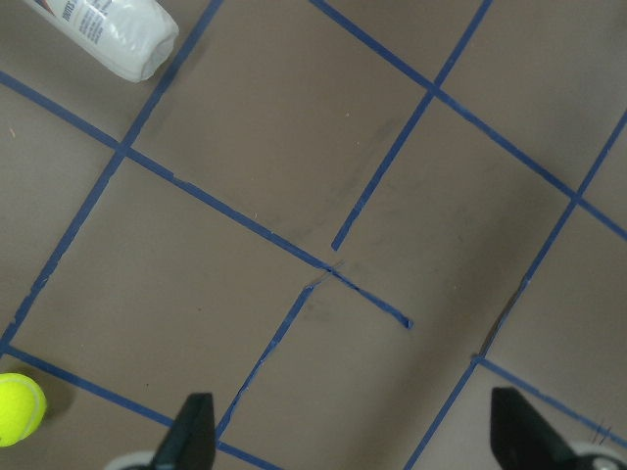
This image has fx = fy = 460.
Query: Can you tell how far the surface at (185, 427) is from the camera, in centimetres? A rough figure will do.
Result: 12 centimetres
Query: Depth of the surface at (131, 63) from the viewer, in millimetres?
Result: 395 millimetres
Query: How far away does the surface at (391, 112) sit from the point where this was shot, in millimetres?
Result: 511 millimetres
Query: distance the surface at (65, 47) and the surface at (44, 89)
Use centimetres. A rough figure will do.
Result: 5 centimetres
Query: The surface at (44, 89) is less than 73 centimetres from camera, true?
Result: Yep
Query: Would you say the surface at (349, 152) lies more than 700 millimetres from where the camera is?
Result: Nope
